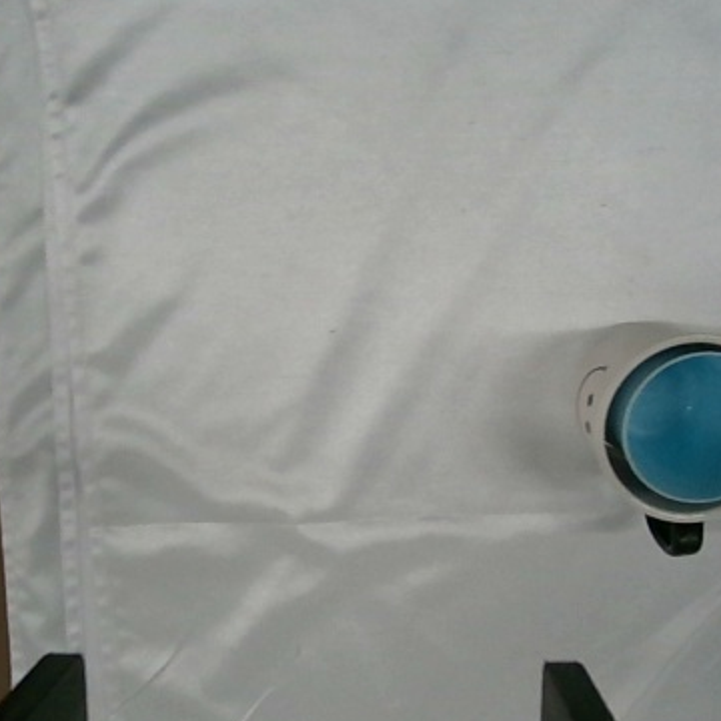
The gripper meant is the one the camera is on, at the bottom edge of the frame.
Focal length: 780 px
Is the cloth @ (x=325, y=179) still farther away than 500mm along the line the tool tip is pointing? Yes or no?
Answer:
No.
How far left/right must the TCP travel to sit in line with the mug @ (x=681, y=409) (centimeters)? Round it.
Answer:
Around 16cm right.
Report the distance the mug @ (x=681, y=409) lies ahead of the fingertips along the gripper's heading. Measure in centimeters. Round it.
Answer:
Something like 21cm.
